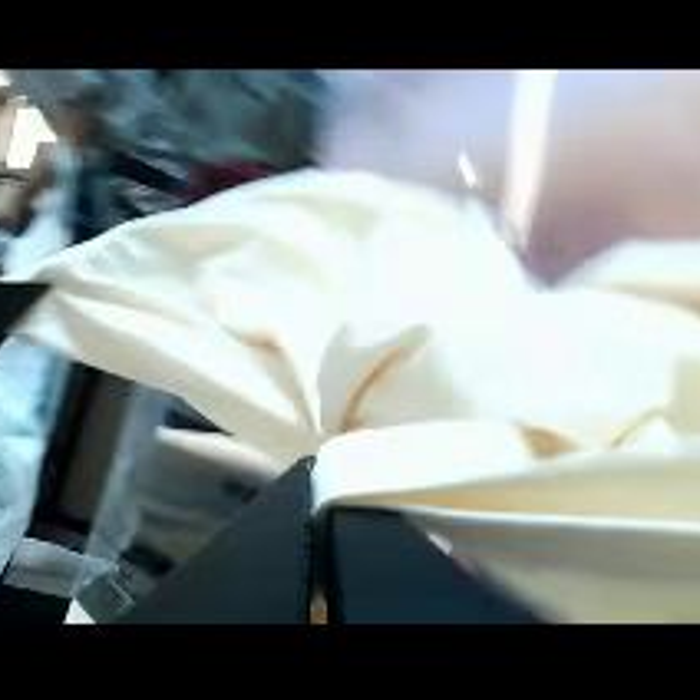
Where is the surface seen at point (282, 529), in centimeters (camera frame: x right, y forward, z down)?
(-1.1, 12.4, 3.0)

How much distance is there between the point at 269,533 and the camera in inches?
4.83

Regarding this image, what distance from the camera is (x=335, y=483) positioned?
146 millimetres

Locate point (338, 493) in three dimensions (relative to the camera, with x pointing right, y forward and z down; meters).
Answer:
(-0.002, 0.141, 0.027)

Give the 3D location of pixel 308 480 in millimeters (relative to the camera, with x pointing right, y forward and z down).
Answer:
(-8, 149, 26)

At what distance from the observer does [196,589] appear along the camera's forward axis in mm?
103

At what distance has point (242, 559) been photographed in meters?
0.112

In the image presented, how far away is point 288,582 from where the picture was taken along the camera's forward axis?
0.351 ft

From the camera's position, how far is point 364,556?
11.6cm

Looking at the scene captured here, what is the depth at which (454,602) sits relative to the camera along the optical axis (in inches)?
3.99

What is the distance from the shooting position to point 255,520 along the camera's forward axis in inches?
5.05

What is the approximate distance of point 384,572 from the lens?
0.110 m
